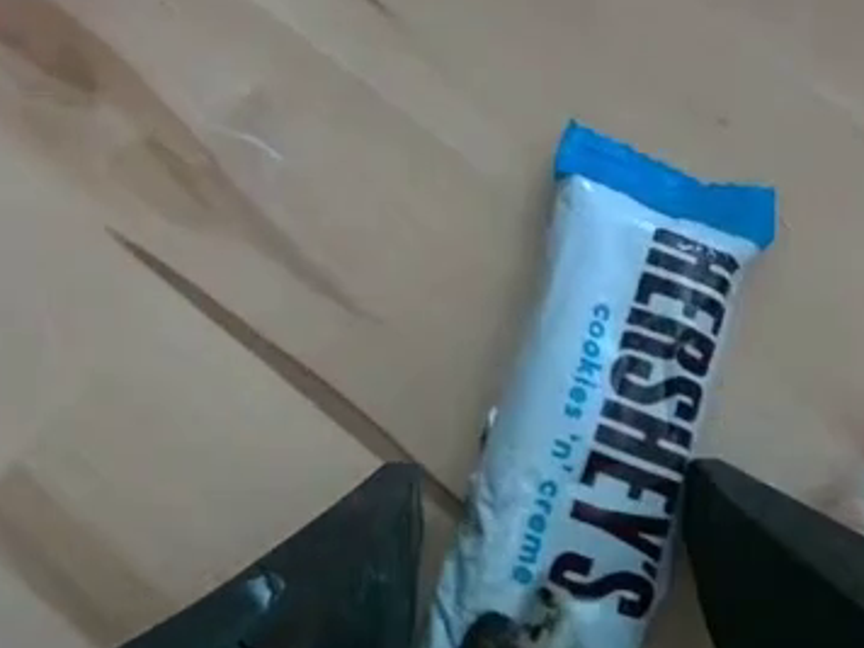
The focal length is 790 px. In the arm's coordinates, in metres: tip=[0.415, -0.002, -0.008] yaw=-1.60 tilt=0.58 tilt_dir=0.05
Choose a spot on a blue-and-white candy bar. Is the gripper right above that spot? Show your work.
Blue-and-white candy bar: pixel (612, 510)
Spot straight below the gripper: (573, 505)
Gap right in the picture ≈ 0.005 m
Gap up in the picture ≈ -0.001 m
Picture right, in the arm's axes = (cos(yaw), sin(yaw)) = (cos(-1.60), sin(-1.60)) = (-0.029, -1.000)
Picture up, in the arm's axes = (-sin(yaw), cos(yaw)) = (1.000, -0.029)
Move = gap right × picture right + gap up × picture up = 0.005 × (-0.029, -1.000) + (-0.001) × (1.000, -0.029) = (-0.001, -0.005) m
Target = tip + move = (0.415, -0.002) + (-0.001, -0.005) = (0.414, -0.007) m
Length of the move = √((-0.001)² + (-0.005)²) = 0.005 m
Lined up (within 0.02 m)? 0.005 < 0.02, so yes
